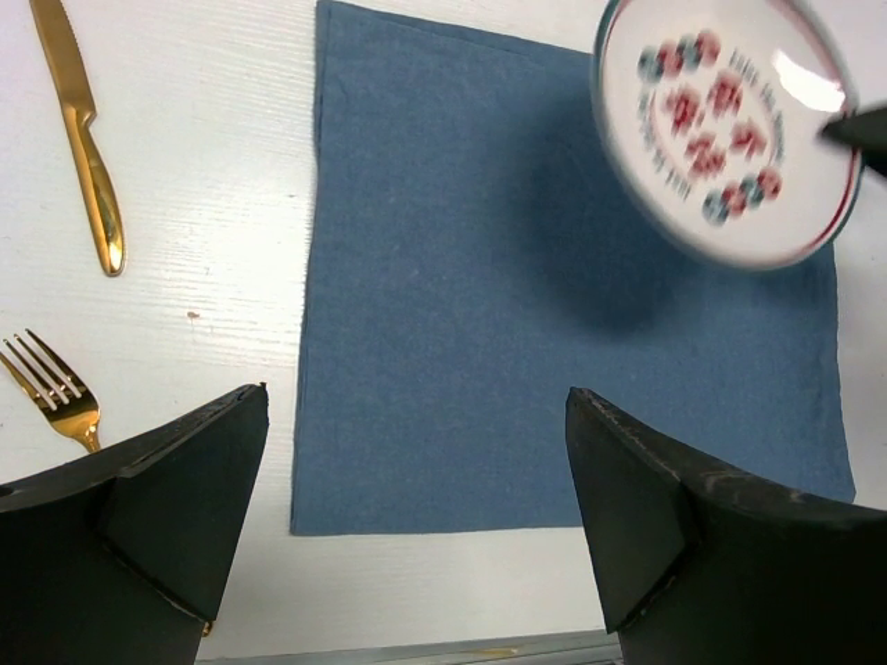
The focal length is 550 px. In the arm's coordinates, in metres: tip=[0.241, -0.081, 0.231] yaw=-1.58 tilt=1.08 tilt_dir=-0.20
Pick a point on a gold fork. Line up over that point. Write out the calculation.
Gold fork: pixel (69, 409)
Going straight down, the gripper lands at: (316, 414)
Offset right in the picture ~ -0.141 m
Offset up in the picture ~ 0.001 m
Picture right, in the arm's axes = (cos(yaw), sin(yaw)) = (cos(-1.58), sin(-1.58)) = (-0.009, -1.000)
Picture up, in the arm's axes = (-sin(yaw), cos(yaw)) = (1.000, -0.009)
Move = offset right * picture right + offset up * picture up = -0.141 * (-0.009, -1.000) + 0.001 * (1.000, -0.009) = (0.002, 0.141) m
Goal = tip + move = (0.241, -0.081) + (0.002, 0.141) = (0.243, 0.060) m
Distance to move = sqrt(0.002**2 + 0.141**2) = 0.141 m
Lined up before the move (within 0.02 m)? 0.141 >= 0.02, so no
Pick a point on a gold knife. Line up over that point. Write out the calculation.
Gold knife: pixel (53, 27)
Going straight down, the gripper lands at: (316, 414)
Offset right in the picture ~ -0.169 m
Offset up in the picture ~ 0.233 m
Picture right, in the arm's axes = (cos(yaw), sin(yaw)) = (cos(-1.58), sin(-1.58)) = (-0.009, -1.000)
Picture up, in the arm's axes = (-sin(yaw), cos(yaw)) = (1.000, -0.009)
Move = offset right * picture right + offset up * picture up = -0.169 * (-0.009, -1.000) + 0.233 * (1.000, -0.009) = (0.235, 0.167) m
Goal = tip + move = (0.241, -0.081) + (0.235, 0.167) = (0.476, 0.086) m
Distance to move = sqrt(0.235**2 + 0.167**2) = 0.288 m
Lined up before the move (within 0.02 m)? 0.288 >= 0.02, so no
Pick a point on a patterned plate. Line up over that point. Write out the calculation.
Patterned plate: pixel (715, 90)
Going straight down, the gripper lands at: (316, 414)
Offset right in the picture ~ 0.224 m
Offset up in the picture ~ 0.201 m
Picture right, in the arm's axes = (cos(yaw), sin(yaw)) = (cos(-1.58), sin(-1.58)) = (-0.009, -1.000)
Picture up, in the arm's axes = (-sin(yaw), cos(yaw)) = (1.000, -0.009)
Move = offset right * picture right + offset up * picture up = 0.224 * (-0.009, -1.000) + 0.201 * (1.000, -0.009) = (0.199, -0.226) m
Goal = tip + move = (0.241, -0.081) + (0.199, -0.226) = (0.440, -0.307) m
Distance to move = sqrt(0.199**2 + (-0.226)**2) = 0.301 m
Lined up before the move (within 0.02 m)? 0.301 >= 0.02, so no
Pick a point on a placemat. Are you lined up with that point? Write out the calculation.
Placemat: pixel (488, 273)
Going straight down, the gripper lands at: (316, 414)
Offset right in the picture ~ 0.120 m
Offset up in the picture ~ 0.103 m
Picture right, in the arm's axes = (cos(yaw), sin(yaw)) = (cos(-1.58), sin(-1.58)) = (-0.009, -1.000)
Picture up, in the arm's axes = (-sin(yaw), cos(yaw)) = (1.000, -0.009)
Move = offset right * picture right + offset up * picture up = 0.120 * (-0.009, -1.000) + 0.103 * (1.000, -0.009) = (0.102, -0.121) m
Goal = tip + move = (0.241, -0.081) + (0.102, -0.121) = (0.343, -0.202) m
Distance to move = sqrt(0.102**2 + (-0.121)**2) = 0.158 m
Lined up (within 0.02 m)? 0.158 >= 0.02, so no
